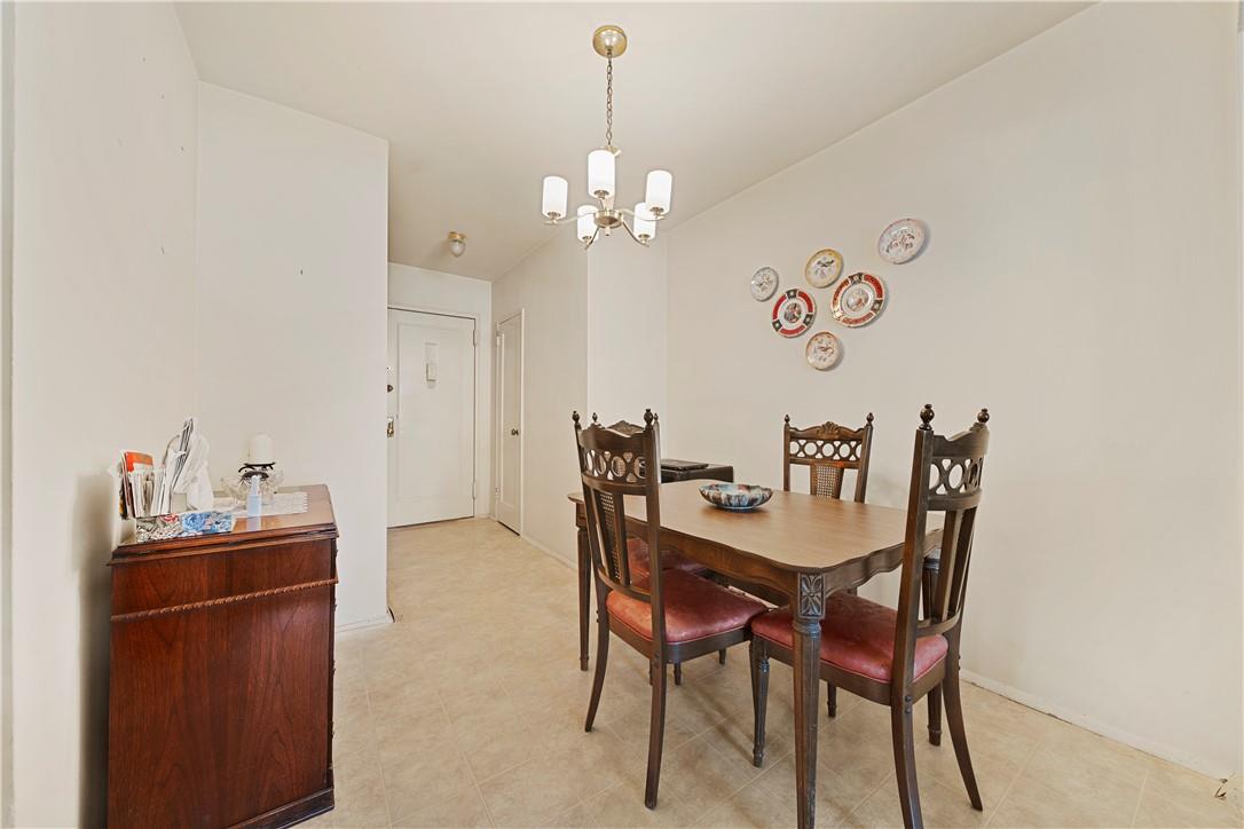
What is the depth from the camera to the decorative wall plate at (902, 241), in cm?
227.7
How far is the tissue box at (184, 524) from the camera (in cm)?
122.0
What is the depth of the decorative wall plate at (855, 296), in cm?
245.7
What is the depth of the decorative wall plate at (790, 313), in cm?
279.3
